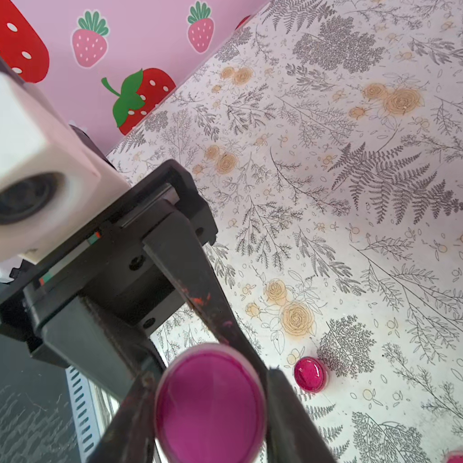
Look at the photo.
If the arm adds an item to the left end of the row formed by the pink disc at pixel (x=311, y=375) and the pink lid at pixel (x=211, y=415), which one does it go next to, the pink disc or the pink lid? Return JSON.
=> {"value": "the pink lid"}
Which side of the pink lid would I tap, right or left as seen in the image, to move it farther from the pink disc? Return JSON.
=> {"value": "right"}
